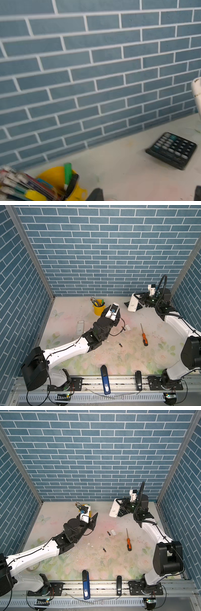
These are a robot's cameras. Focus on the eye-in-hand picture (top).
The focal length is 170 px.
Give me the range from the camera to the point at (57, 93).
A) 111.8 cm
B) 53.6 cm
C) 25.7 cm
B
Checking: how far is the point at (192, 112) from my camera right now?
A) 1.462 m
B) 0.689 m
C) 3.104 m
B
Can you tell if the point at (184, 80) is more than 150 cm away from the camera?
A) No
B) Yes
A
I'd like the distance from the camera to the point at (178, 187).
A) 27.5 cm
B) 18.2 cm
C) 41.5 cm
C
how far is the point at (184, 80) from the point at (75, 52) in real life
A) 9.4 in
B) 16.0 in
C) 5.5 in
B
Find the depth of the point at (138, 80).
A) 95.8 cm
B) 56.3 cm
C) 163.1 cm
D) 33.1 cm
B
